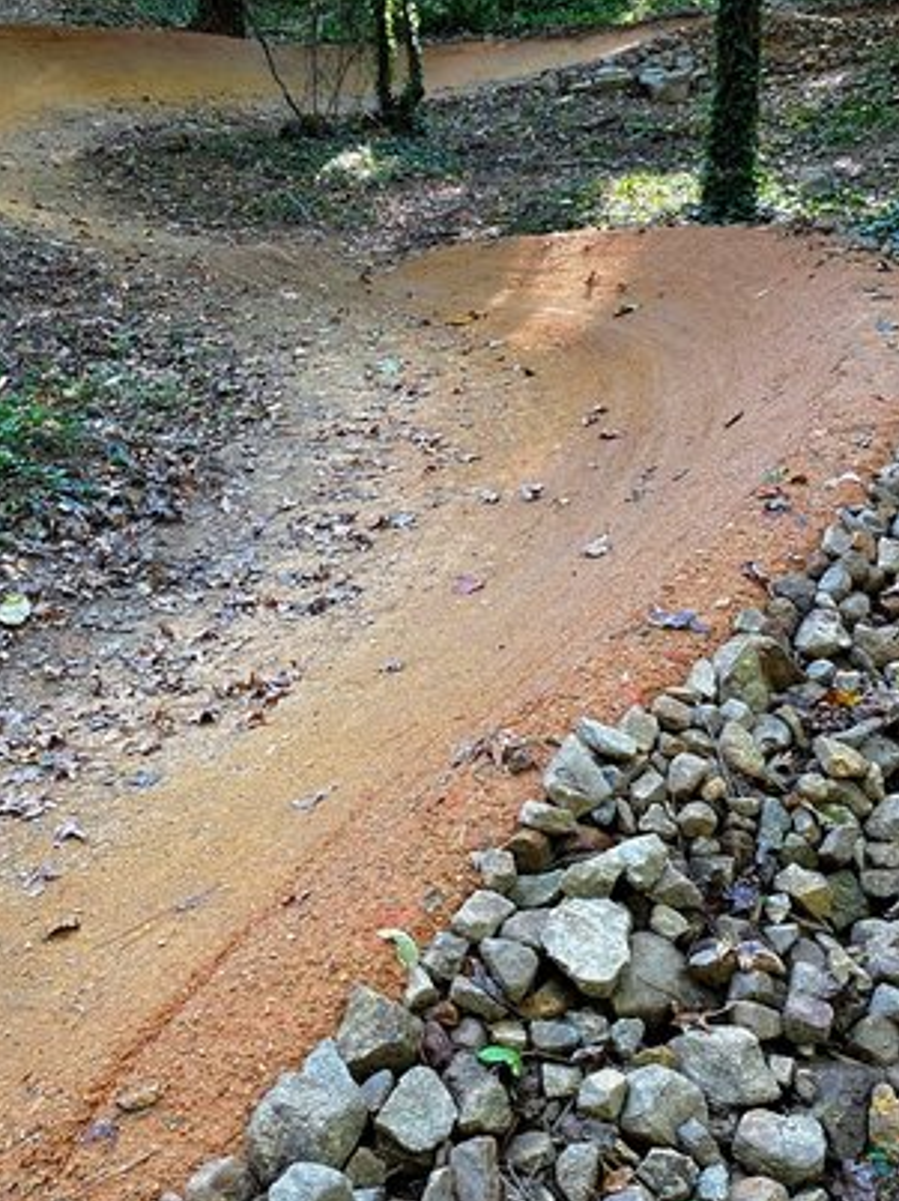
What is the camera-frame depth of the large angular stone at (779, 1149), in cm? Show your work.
Edges: (731, 1149), (827, 1149)
True span across the line of sight ≈ 22.3 cm
Span in the image = 827 - 731 = 96 px
Focal length ≈ 1170 px
Depth = focal length · true span / span in the image = 1170 · 22.3 / 96 = 271.8 cm
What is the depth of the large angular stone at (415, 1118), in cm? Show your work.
Edges: (439, 1077), (395, 1148)
True span across the line of sight ≈ 19.7 cm
Span in the image = √((439 - 395)² + (1148 - 1077)²) = 84 px
Depth = focal length · true span / span in the image = 1170 · 19.7 / 84 = 274.4 cm
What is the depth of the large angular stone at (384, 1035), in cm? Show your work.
Edges: (360, 988), (360, 1083)
True span across the line of sight ≈ 23.4 cm
Span in the image = 1083 - 988 = 95 px
Depth = focal length · true span / span in the image = 1170 · 23.4 / 95 = 288.2 cm
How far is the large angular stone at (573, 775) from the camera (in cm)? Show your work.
Edges: (562, 741), (606, 803)
True span across the line of sight ≈ 22.8 cm
Span in the image = √((606 - 562)² + (803 - 741)²) = 76 px
Depth = focal length · true span / span in the image = 1170 · 22.8 / 76 = 351.0 cm
